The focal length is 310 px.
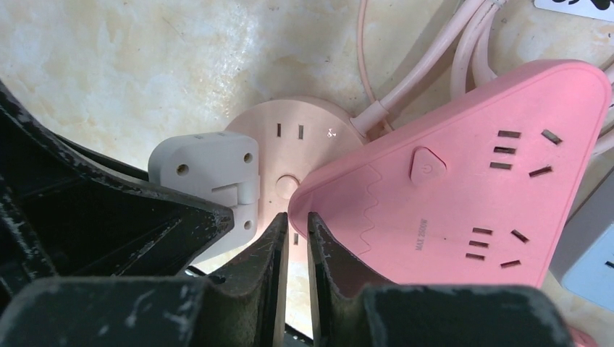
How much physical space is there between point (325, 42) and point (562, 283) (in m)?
0.185

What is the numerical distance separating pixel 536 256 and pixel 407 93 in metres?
0.096

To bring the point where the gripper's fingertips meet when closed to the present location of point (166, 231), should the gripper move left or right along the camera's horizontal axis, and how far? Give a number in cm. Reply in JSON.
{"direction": "left", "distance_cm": 5.3}

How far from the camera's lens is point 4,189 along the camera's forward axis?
0.076 metres

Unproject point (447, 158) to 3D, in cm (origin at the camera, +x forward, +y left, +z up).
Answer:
(12.7, -5.7, 0.7)

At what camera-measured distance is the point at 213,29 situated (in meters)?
0.194

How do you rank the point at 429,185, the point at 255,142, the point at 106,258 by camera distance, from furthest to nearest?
the point at 255,142, the point at 429,185, the point at 106,258

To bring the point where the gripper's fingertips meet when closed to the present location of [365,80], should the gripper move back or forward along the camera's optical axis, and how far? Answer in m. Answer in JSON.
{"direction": "forward", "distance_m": 0.032}

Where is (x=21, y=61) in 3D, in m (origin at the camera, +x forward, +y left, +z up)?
(0.235, 0.217, 0.087)

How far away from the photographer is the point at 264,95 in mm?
199

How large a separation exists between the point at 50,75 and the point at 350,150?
0.771ft

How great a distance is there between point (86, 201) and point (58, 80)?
199mm

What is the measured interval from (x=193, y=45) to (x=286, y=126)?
0.291 feet

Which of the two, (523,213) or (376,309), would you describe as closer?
(376,309)

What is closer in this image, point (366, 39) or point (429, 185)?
point (429, 185)

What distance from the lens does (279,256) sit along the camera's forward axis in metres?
0.097

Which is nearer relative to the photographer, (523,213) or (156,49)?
(523,213)

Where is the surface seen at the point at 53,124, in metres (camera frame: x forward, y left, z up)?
(0.247, 0.202, 0.041)

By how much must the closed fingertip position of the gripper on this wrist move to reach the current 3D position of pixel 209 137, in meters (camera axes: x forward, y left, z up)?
(0.003, 0.044, 0.039)

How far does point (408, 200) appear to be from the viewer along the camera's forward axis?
137 mm

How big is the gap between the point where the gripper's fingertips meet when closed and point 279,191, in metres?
0.038

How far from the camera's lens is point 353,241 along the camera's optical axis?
0.150 metres

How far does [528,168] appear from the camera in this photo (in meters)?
0.122

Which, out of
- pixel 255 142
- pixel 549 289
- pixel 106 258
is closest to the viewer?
pixel 106 258

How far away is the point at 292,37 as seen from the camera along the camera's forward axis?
18.5cm

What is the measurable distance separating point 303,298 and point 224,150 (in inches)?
5.58

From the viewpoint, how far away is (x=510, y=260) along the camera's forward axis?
0.136 m
